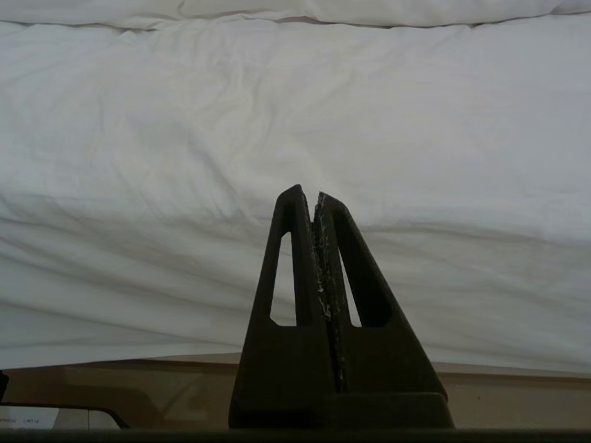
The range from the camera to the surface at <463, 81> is 0.384 meters.
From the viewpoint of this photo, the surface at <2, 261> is 0.363 meters away.
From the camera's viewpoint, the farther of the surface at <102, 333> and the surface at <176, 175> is the surface at <102, 333>.
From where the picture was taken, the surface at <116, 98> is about 0.337 meters away.
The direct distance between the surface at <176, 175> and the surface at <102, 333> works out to 0.235 meters.
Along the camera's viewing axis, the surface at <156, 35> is 0.419 meters out.
